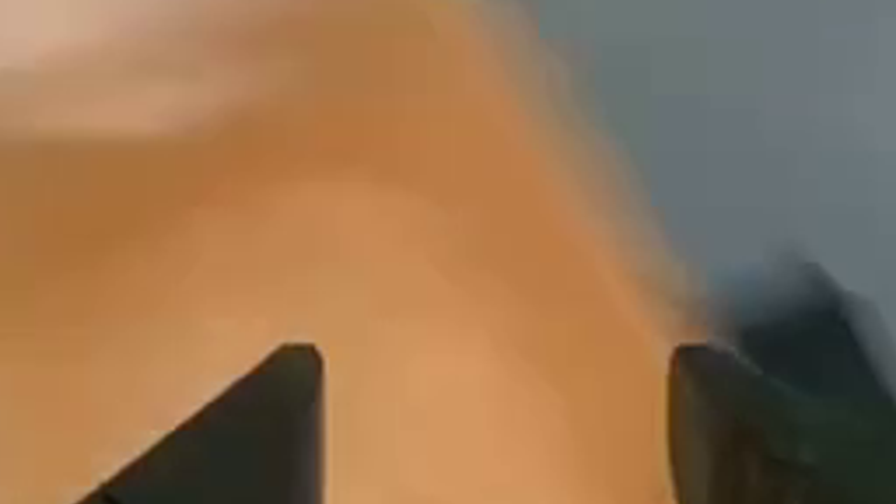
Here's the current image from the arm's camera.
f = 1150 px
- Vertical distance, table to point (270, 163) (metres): 0.02
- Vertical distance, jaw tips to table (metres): 0.18
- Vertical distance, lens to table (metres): 0.29
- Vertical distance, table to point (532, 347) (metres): 0.00
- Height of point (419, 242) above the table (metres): 0.00
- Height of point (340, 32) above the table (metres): 0.06
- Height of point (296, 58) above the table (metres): 0.06
